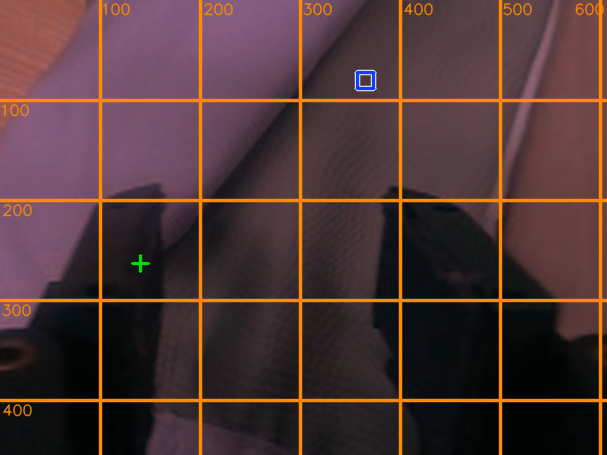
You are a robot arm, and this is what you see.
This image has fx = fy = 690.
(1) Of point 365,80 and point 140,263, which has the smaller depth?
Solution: point 140,263
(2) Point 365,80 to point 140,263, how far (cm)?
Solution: 6.6
